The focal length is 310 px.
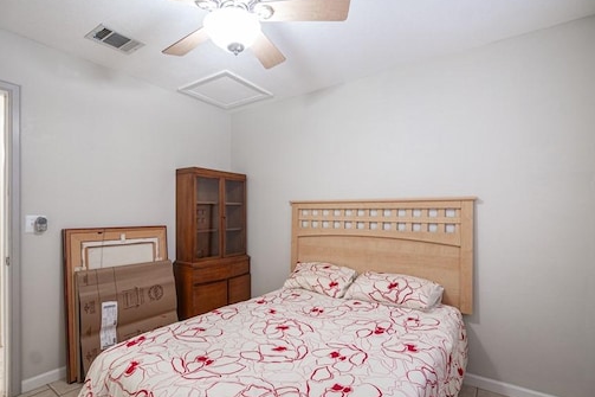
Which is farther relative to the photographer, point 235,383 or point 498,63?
point 498,63

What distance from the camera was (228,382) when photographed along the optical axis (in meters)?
1.25

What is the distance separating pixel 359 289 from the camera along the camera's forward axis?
8.16 feet

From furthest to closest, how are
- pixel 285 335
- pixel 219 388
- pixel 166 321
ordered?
pixel 166 321
pixel 285 335
pixel 219 388

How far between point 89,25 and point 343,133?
2.16 m

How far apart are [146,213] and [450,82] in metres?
2.90

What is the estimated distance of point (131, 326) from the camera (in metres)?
2.55

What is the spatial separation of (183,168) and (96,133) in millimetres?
829

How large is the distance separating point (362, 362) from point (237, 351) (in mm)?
620

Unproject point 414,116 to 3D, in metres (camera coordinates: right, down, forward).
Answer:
(0.98, -0.68, 2.74)

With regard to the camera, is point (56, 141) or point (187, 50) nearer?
point (187, 50)

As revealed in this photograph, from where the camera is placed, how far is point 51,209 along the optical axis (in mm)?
2338

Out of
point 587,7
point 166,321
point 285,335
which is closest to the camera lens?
point 285,335

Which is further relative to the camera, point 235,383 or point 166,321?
point 166,321

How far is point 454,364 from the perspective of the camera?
72.5 inches

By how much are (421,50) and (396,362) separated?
225cm

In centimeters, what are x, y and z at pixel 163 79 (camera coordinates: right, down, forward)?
(-129, -112, 301)

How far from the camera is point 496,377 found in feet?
7.60

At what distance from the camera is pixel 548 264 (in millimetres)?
2189

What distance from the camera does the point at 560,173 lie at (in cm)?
218

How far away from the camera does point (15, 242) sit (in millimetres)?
2137

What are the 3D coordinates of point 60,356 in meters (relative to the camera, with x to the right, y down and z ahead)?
(-1.89, 1.26, 2.34)

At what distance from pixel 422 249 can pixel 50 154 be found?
3.03m
